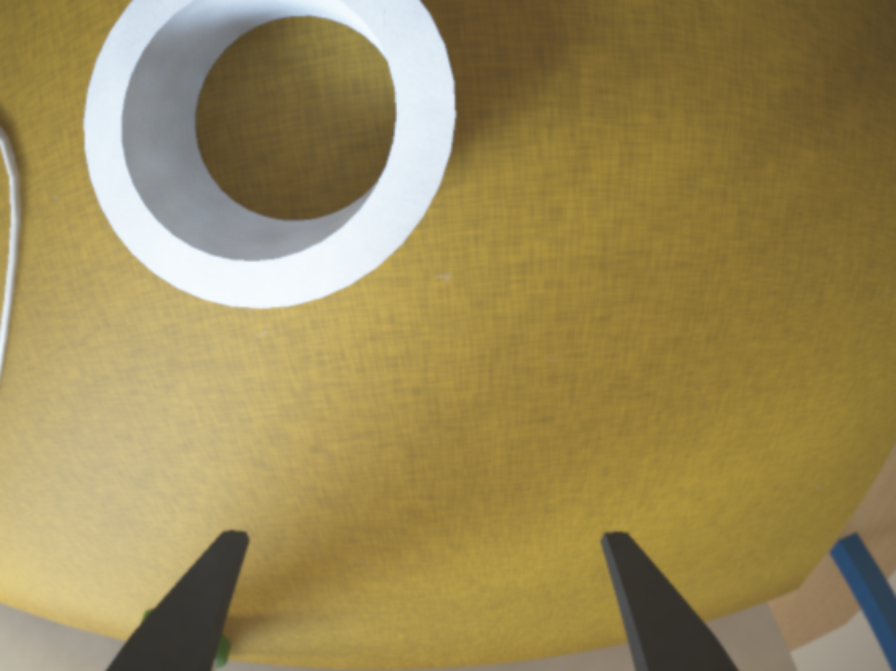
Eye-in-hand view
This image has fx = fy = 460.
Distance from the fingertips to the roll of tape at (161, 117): 15.1 cm.
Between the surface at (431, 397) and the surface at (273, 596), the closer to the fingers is the surface at (431, 397).
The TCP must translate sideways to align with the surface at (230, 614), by 15.4 cm to the left.
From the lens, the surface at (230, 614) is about 31.6 cm away.
